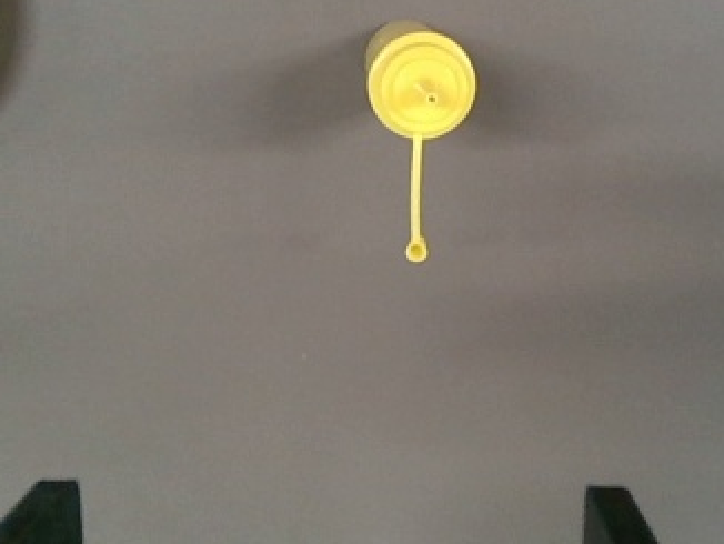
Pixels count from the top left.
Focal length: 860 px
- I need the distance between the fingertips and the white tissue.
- Not in frame
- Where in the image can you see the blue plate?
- Blue plate not found
